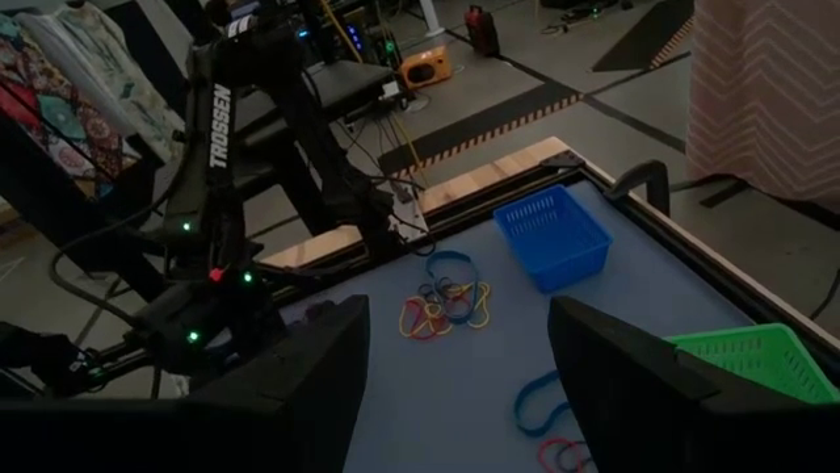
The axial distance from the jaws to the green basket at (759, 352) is 232 millimeters.
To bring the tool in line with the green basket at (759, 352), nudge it right.
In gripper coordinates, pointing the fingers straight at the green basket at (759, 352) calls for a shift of 298 millimeters to the right and 179 millimeters down.
